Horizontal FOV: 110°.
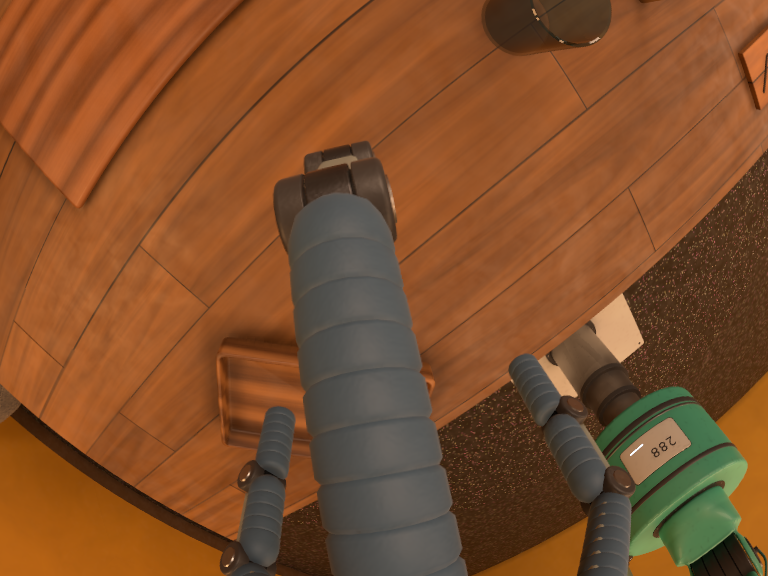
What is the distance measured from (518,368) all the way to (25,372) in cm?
77.3

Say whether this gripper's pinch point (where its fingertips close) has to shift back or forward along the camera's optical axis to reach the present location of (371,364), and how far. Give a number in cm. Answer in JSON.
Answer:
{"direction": "back", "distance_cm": 13.1}

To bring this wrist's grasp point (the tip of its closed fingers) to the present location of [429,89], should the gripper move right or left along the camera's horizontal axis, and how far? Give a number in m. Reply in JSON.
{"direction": "right", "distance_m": 0.046}

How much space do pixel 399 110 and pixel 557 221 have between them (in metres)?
0.232

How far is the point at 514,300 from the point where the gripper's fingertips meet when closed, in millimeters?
366

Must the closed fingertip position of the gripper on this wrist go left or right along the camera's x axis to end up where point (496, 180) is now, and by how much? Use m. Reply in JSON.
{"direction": "right", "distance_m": 0.125}

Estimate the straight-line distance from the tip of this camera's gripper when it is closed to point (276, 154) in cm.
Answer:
29.4

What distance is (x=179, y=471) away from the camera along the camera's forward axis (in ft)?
2.012

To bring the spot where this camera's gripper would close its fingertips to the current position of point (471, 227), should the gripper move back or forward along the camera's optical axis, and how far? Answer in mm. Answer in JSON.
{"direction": "forward", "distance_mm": 274}

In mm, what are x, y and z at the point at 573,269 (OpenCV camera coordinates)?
(250, -24, 486)

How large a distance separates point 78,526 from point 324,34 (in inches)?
99.88

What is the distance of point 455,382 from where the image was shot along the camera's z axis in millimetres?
554

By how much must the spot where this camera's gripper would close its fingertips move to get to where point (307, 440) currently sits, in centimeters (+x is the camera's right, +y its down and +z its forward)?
(-11.9, 21.4, 40.0)

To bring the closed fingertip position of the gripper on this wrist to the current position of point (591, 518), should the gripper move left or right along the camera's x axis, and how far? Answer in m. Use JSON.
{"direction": "right", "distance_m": 0.069}

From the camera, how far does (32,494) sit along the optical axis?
1.350m

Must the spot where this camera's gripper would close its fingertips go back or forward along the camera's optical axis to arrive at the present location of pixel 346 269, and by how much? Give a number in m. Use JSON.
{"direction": "back", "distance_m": 0.126}

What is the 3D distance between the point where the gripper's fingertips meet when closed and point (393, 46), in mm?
317

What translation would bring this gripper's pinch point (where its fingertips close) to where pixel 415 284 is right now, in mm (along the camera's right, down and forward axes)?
(37, -24, 302)

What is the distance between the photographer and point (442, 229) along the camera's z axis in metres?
0.447

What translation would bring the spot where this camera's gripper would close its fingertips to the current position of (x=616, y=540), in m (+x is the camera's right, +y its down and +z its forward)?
(0.069, 0.056, -0.085)
